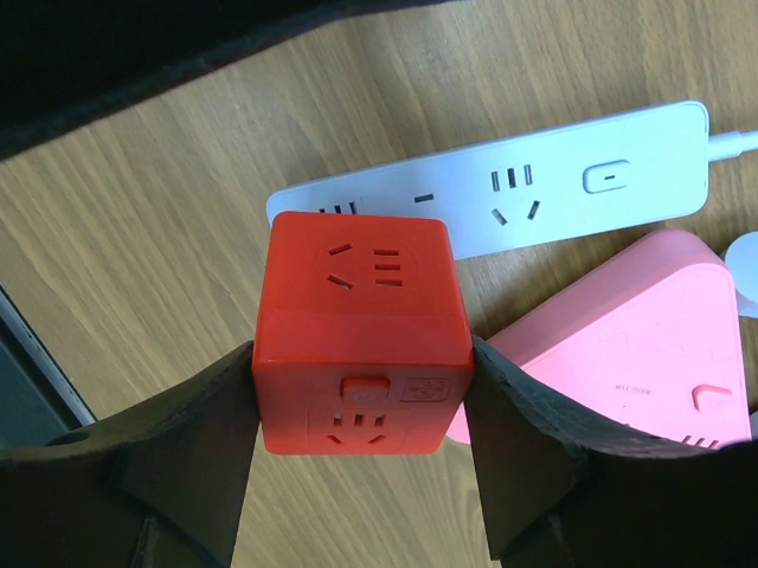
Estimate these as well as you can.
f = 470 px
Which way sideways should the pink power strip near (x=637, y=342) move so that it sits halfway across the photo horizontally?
Left

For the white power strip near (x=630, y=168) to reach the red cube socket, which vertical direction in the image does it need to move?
Down

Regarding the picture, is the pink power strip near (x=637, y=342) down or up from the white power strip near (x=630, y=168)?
Down

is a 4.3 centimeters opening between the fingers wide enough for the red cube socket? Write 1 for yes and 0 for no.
0

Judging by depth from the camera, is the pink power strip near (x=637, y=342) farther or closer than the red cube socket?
Farther

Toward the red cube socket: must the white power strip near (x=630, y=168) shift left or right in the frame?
Left

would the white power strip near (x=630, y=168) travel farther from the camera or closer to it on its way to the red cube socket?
Closer

